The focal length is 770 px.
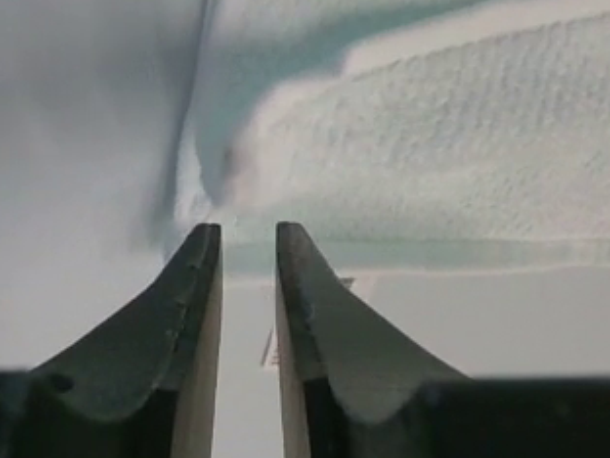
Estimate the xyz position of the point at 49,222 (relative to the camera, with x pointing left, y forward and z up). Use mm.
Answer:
(63, 185, 2)

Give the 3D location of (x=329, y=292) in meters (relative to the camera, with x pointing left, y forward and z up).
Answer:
(-0.003, 0.107, -0.009)

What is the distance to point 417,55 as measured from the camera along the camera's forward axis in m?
0.203

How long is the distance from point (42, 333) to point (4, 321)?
1.1 centimetres

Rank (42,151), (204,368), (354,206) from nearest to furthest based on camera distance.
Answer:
(204,368)
(42,151)
(354,206)

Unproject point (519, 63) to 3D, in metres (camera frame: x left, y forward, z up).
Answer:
(-0.061, 0.218, 0.047)

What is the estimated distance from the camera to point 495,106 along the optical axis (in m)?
0.223

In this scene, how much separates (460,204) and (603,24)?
0.220 ft

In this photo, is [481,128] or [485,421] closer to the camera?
[485,421]

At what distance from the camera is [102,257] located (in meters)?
0.197

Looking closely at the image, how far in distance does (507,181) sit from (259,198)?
0.082 meters

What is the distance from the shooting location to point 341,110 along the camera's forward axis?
0.202 meters

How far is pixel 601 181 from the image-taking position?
258mm

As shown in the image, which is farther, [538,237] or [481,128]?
[538,237]

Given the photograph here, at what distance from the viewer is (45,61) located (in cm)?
16.4

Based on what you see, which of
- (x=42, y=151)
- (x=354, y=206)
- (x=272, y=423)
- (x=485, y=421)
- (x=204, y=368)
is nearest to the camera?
(x=485, y=421)

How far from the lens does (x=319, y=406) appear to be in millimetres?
65

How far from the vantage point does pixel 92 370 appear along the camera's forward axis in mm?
78

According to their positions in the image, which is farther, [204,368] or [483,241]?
[483,241]

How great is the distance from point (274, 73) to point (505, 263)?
115 mm

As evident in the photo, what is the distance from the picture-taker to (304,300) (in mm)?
103

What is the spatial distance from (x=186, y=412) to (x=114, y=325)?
0.023 meters

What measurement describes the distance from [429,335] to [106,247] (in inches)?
4.72
